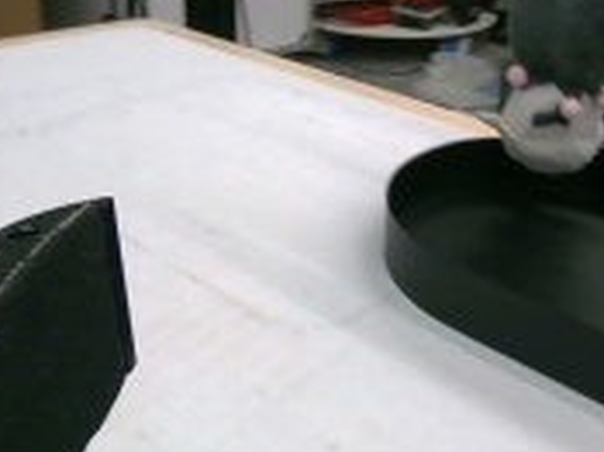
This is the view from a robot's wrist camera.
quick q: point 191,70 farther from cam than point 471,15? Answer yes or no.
No
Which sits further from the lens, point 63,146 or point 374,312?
Point 63,146
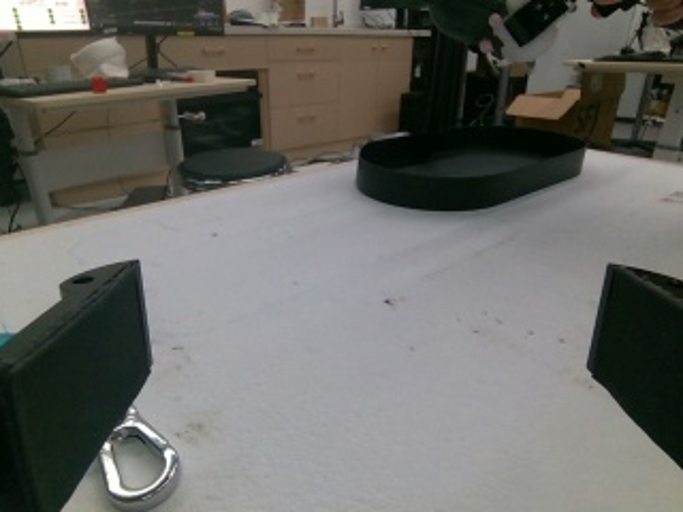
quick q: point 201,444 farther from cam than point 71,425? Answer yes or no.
Yes
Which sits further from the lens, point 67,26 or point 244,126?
Point 244,126
